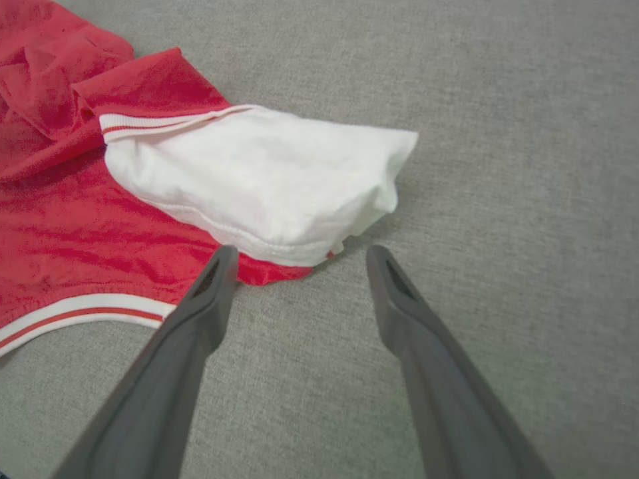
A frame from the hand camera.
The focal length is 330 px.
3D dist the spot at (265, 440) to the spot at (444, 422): 0.11 meters
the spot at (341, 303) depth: 0.15 meters
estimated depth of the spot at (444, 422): 0.06 meters
